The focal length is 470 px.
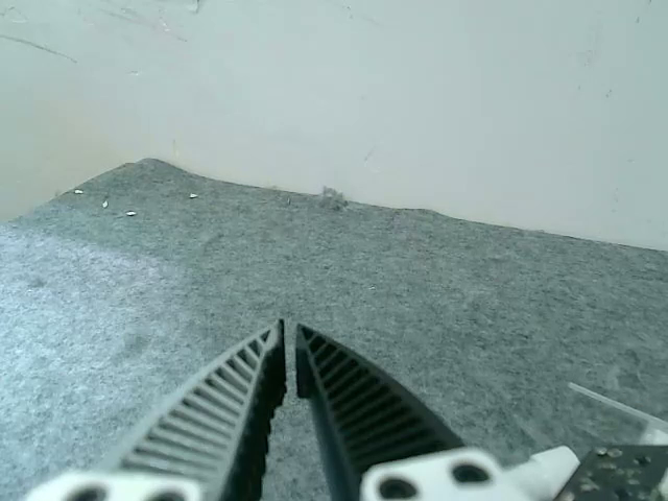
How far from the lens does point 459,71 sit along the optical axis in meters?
0.439

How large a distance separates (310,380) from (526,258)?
40.5 cm

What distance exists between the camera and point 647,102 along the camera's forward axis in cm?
40.6

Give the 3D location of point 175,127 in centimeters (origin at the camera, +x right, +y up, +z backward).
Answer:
(-18.0, 14.6, -57.8)

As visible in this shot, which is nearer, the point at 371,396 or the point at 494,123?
the point at 371,396

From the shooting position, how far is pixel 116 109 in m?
0.587

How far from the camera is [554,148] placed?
454 millimetres

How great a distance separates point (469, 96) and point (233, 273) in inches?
10.97

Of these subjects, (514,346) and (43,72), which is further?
(43,72)

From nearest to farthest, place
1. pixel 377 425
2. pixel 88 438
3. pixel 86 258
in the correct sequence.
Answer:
1. pixel 377 425
2. pixel 88 438
3. pixel 86 258

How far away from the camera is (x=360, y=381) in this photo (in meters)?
0.099

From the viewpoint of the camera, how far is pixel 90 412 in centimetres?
32.6

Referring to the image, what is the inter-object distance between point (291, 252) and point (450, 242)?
161 millimetres

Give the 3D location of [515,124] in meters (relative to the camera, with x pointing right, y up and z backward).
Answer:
(0.182, 0.117, -0.453)

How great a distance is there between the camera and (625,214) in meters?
0.471

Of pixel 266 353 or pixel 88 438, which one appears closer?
pixel 266 353

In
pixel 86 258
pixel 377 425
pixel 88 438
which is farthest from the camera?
pixel 86 258

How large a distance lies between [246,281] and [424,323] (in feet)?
0.536

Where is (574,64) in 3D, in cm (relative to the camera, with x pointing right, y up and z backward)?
(21.3, 15.6, -40.6)

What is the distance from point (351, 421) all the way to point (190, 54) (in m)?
0.512

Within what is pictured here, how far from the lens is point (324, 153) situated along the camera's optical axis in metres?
0.537

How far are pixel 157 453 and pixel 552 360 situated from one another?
13.86 inches

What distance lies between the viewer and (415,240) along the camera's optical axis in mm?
485
